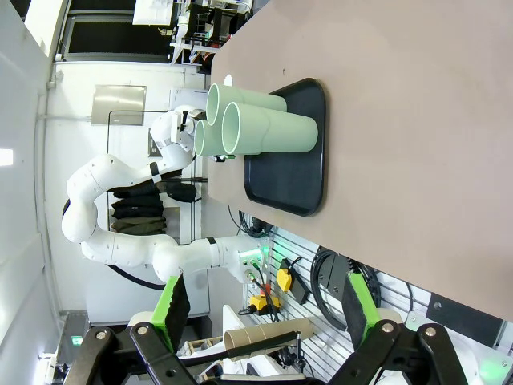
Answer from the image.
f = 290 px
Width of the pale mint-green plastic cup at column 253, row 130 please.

2.9 inches.

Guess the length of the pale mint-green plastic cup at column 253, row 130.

6.8 inches.

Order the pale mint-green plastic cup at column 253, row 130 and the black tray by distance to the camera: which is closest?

The pale mint-green plastic cup.

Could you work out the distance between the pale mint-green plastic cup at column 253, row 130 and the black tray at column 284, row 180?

8.1 inches.

